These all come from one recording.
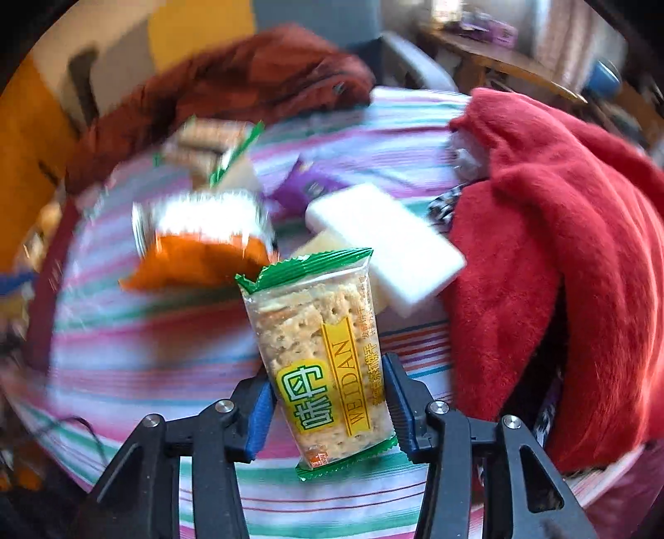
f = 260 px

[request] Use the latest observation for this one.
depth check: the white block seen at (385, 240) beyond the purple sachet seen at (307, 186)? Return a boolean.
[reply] False
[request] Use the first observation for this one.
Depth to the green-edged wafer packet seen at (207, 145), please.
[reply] 16.2 cm.
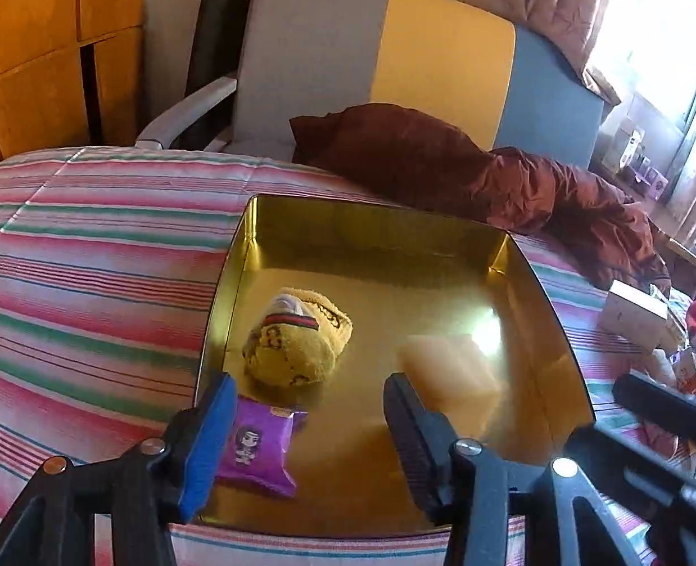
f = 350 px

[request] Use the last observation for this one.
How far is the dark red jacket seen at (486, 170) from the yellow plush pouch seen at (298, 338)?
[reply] 29.9 cm.
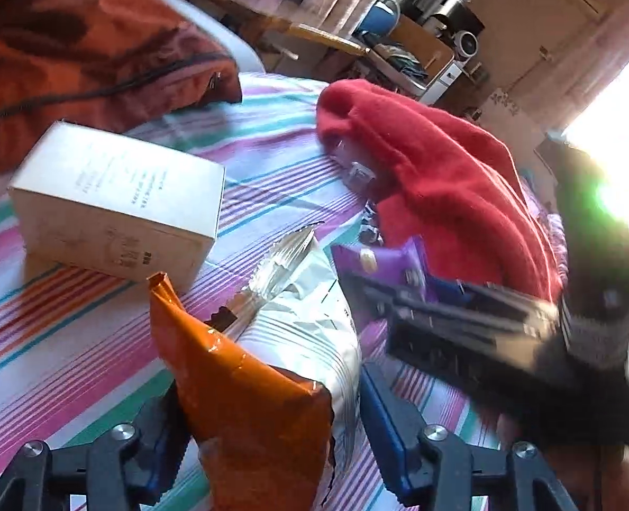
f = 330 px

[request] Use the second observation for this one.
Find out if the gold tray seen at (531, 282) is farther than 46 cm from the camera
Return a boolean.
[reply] False
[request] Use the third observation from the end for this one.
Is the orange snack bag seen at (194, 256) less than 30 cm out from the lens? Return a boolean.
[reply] True
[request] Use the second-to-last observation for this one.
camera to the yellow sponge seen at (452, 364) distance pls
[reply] 18.2 cm.
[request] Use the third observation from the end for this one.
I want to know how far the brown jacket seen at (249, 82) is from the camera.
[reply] 22.9 cm.
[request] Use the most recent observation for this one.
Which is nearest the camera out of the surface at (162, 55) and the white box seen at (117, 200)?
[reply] The white box seen at (117, 200).
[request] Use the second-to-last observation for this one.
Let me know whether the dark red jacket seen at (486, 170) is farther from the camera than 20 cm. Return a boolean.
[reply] True
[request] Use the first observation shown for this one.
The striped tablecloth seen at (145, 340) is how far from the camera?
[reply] 17.7 cm.
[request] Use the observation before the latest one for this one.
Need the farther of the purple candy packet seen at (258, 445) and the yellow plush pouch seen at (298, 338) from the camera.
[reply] The yellow plush pouch.
